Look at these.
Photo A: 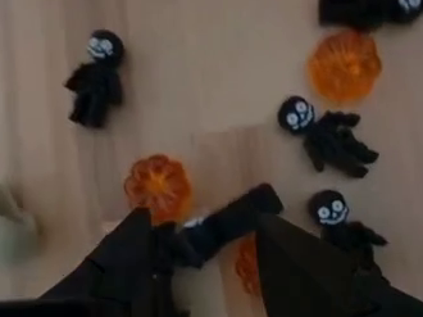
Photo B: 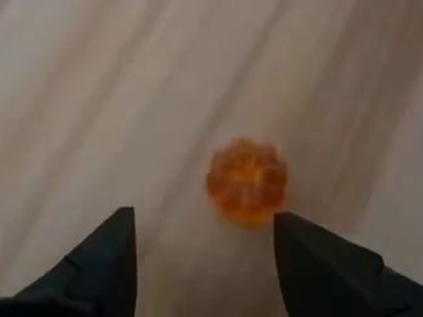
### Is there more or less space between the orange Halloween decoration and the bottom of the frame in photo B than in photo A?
Less.

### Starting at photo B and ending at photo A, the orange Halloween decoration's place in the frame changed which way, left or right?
Right.

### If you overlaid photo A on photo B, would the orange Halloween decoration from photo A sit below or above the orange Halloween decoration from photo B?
Above.

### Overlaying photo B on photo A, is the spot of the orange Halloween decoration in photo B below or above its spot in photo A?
Below.

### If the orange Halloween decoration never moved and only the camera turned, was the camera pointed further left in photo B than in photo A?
No.

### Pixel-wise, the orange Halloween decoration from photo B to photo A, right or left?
Right.

